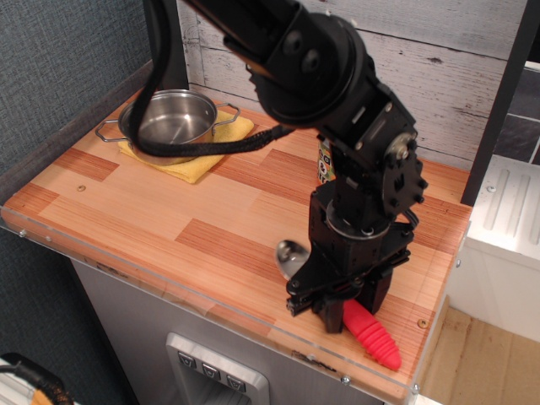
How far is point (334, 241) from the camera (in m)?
0.338
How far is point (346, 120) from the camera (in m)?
0.236
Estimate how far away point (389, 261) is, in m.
0.371
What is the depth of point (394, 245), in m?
0.363
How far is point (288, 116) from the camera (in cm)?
21.9
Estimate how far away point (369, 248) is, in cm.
33.5
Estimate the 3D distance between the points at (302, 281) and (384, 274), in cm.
6.5
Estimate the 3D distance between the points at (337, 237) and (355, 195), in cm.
4.2
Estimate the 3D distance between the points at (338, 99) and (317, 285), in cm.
16.6
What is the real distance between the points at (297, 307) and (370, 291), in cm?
6.9
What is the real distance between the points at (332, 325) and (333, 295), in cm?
3.3
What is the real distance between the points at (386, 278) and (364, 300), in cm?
4.3
